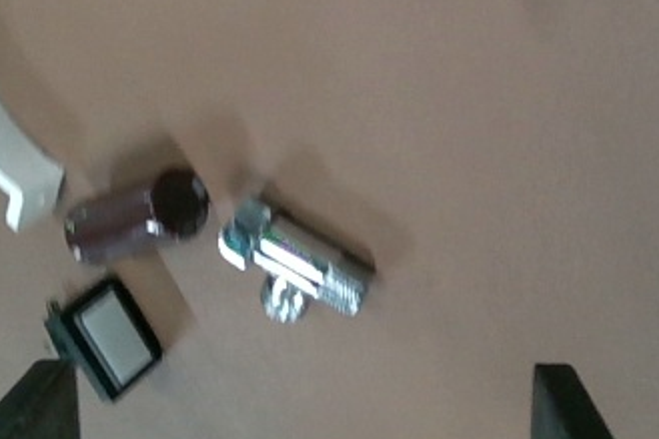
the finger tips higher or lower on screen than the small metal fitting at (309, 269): lower
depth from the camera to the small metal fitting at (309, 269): 11 inches
